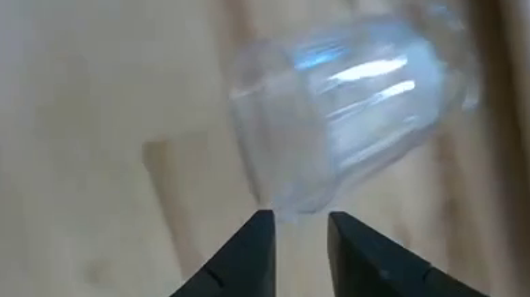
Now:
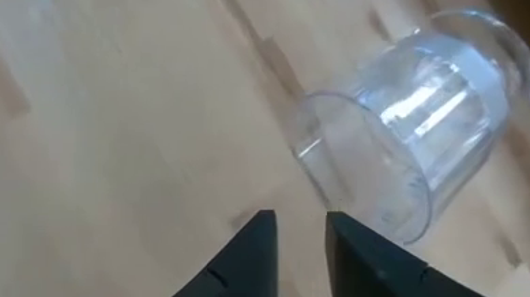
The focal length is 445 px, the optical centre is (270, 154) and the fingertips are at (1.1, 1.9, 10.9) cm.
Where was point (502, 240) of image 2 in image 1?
[402, 231]
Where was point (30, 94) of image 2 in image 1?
out of view
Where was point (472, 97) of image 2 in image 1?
[411, 92]
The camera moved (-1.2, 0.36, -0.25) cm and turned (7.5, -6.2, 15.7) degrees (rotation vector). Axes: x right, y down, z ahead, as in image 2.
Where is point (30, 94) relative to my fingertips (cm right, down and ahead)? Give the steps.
Same point in image 1: out of view, so can't triangulate
Depth by eye ≈ 17.3 cm
Right of the camera = (x − centre x) × depth / focal length = (30 − 270) × 17.3 / 445 = -9.3 cm
Down from the camera = (y − centre y) × depth / focal length = (94 − 154) × 17.3 / 445 = -2.3 cm
Offset = (right, down, depth) − fingertips = (-9.3, -2.3, 17.3) − (1.1, 1.9, 10.9) = (-10.4, -4.2, 6.4) cm
Between the fingers? no
